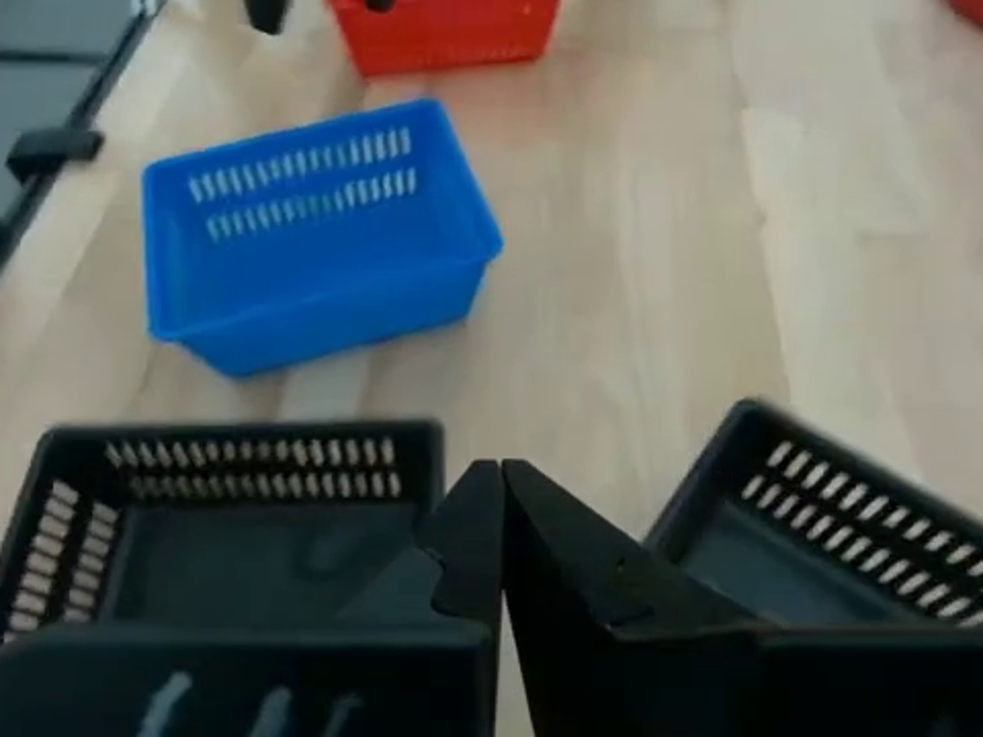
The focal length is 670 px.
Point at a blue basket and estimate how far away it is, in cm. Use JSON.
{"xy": [322, 236], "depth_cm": 36.3}
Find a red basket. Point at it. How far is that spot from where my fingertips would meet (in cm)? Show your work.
Where the fingertips would meet: at (498, 488), depth: about 10.9 cm
Red basket: at (433, 33), depth: about 41.3 cm
Ahead = object depth - fingertip depth = 41.3 - 10.9 = 30.4 cm
Right of the fingertips: about -1.1 cm
Down from the fingertips: about -23.1 cm
Distance = sqrt(ahead^2 + right^2 + down^2) = sqrt(30.4^2 + (-1.1)^2 + (-23.1)^2) = 38.2 cm
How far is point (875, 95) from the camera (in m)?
0.401
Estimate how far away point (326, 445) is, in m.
0.252
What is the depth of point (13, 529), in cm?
23.2
